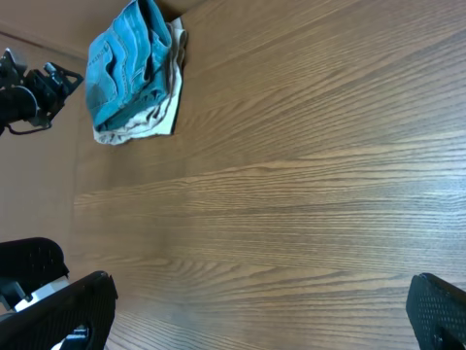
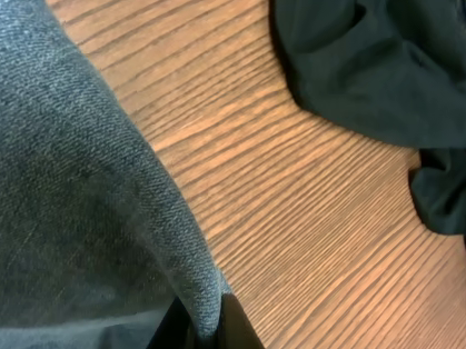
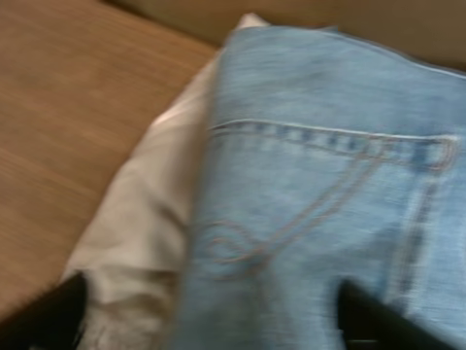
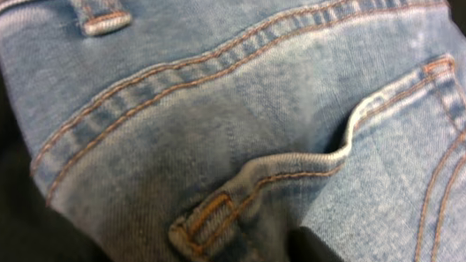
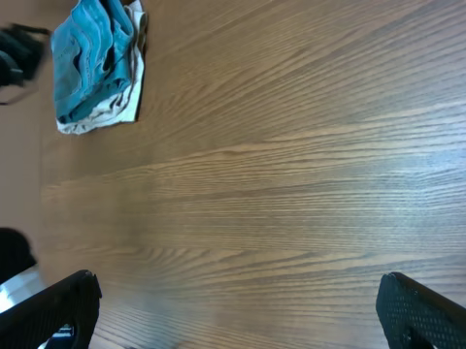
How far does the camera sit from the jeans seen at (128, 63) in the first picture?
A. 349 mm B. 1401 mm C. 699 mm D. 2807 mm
C
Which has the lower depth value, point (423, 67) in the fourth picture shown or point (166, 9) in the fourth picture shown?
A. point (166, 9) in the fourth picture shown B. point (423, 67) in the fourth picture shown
A
